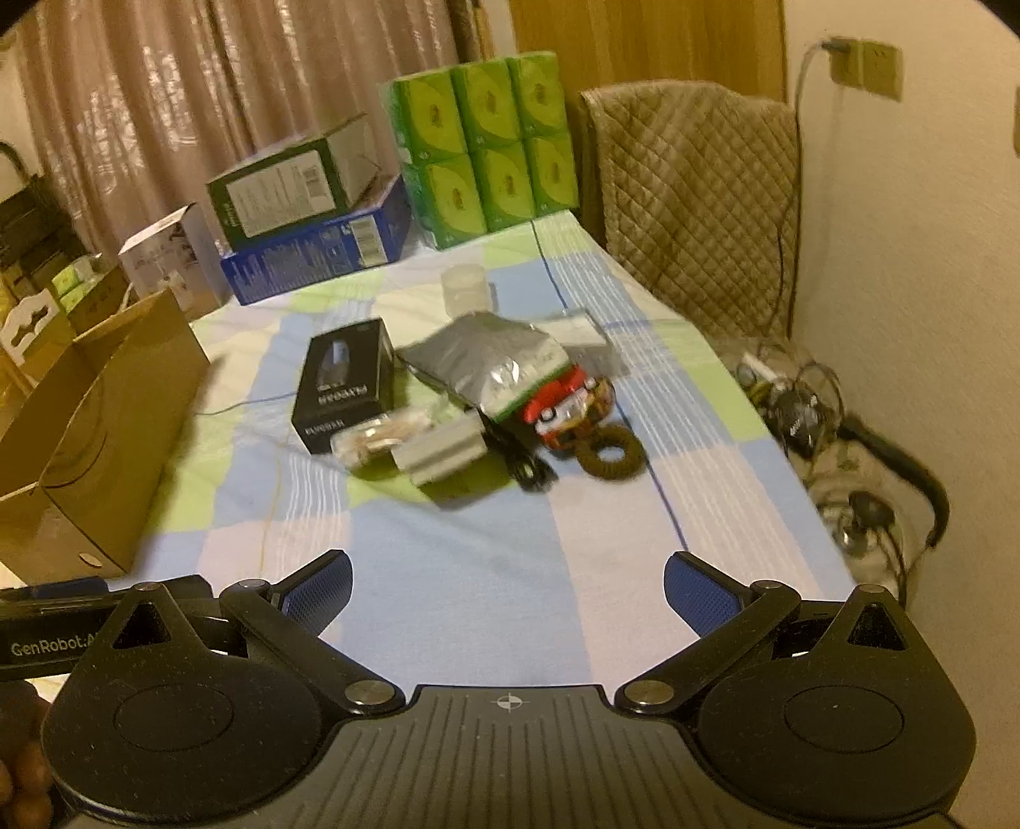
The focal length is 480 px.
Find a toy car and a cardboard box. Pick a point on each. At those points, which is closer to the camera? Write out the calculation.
Toy car: pixel (568, 407), depth ≈ 33.1 cm
Cardboard box: pixel (366, 237), depth ≈ 61.5 cm
Depths: 33.1 < 61.5
Answer: toy car
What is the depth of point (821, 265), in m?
0.71
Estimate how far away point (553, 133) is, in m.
0.60
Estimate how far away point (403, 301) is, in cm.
56.0
